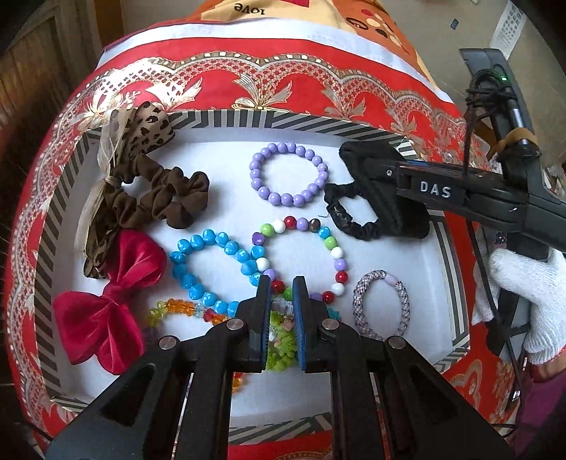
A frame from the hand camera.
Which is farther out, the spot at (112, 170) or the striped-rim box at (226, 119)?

the striped-rim box at (226, 119)

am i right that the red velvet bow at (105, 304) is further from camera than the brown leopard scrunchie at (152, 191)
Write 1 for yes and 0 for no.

0

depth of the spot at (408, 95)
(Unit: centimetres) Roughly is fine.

~27 centimetres

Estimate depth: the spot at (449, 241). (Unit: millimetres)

~151 millimetres

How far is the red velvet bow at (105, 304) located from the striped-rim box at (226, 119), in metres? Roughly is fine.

~0.17 metres

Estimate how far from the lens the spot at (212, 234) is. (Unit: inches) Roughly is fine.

~6 inches

